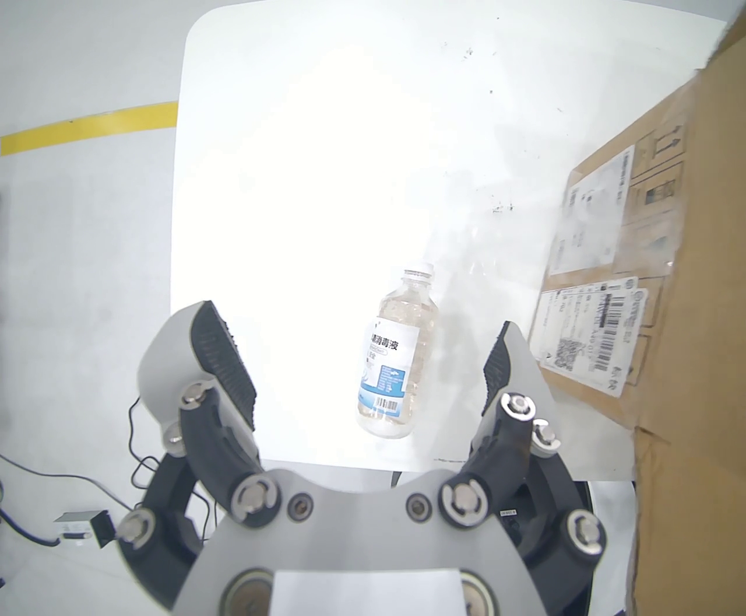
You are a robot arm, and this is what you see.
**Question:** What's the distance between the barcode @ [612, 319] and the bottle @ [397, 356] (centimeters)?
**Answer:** Roughly 17.3 cm in a straight line.

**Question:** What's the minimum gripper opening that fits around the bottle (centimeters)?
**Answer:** Approximately 6.0 cm.

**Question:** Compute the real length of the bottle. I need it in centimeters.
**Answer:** Approximately 18.0 cm.

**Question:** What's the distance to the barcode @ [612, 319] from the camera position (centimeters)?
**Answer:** The camera is 20.3 cm from the barcode @ [612, 319].

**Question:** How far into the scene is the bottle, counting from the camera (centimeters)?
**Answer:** It's 26.6 cm away.

